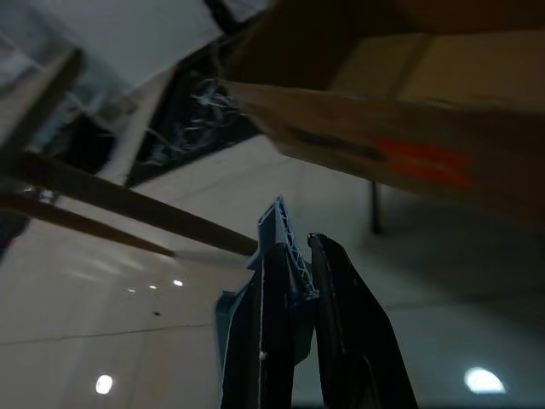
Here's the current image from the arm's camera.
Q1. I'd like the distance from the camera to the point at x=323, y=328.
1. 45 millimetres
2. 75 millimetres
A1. 2

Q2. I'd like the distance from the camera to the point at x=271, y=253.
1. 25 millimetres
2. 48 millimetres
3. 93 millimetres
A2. 3

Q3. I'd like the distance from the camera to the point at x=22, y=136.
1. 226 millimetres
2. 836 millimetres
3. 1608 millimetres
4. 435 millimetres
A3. 4

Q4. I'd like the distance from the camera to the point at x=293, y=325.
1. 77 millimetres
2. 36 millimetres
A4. 1

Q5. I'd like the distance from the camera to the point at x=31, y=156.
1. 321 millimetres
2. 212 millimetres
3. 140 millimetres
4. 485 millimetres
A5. 4

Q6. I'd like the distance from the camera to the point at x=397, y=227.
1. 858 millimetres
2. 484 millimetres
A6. 1

